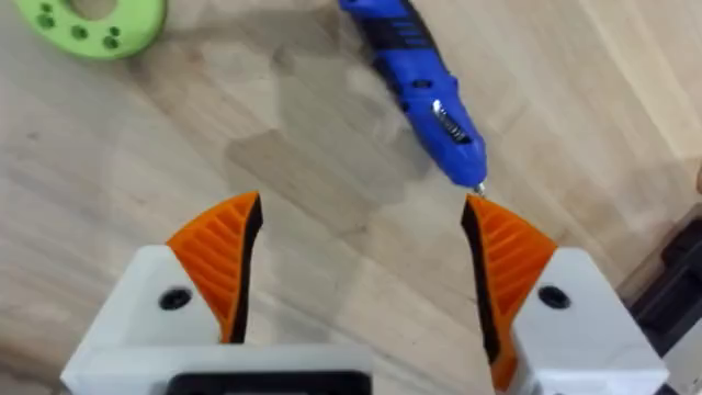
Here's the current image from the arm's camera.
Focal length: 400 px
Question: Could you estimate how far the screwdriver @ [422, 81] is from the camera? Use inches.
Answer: approximately 12.3in

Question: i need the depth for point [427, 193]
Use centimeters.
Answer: approximately 40.6cm

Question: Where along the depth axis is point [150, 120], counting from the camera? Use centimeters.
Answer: approximately 31.7cm

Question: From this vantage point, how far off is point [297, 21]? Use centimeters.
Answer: approximately 31.8cm

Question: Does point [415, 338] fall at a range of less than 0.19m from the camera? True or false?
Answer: false

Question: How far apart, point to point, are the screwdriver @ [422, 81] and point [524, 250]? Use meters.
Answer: approximately 0.192m

